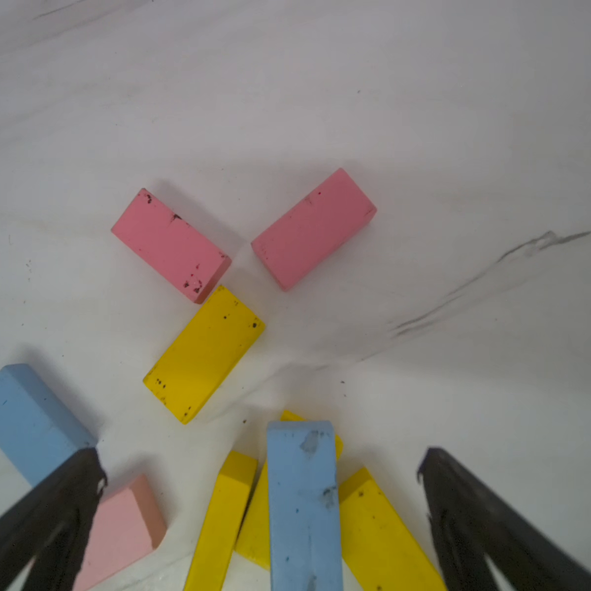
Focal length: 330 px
Compared with panning right, does panning the camera left carry less or more chance of the pink block located at (165, 241) blocking the middle of the view?
more
In the camera view, is neither 'the gripper is right of the pink block located at (165, 241)' nor 'the pink block located at (165, 241) is left of the gripper' false?
yes
